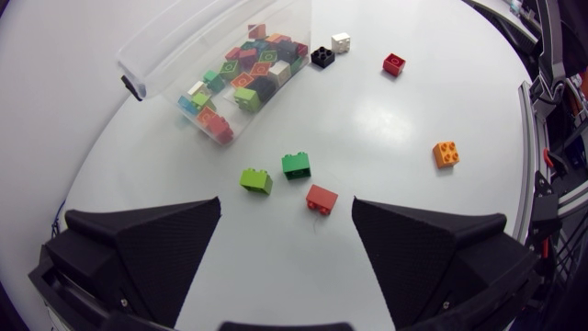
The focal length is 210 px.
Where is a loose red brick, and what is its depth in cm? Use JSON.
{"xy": [321, 199], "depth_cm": 22.2}
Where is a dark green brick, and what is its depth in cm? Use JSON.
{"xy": [296, 165], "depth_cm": 24.4}
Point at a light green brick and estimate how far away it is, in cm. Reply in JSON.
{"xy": [255, 180], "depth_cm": 24.4}
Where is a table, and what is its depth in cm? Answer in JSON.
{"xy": [380, 178], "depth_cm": 24.9}
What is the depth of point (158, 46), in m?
0.252
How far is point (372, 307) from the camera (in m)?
0.180
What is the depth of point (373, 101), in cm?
30.0
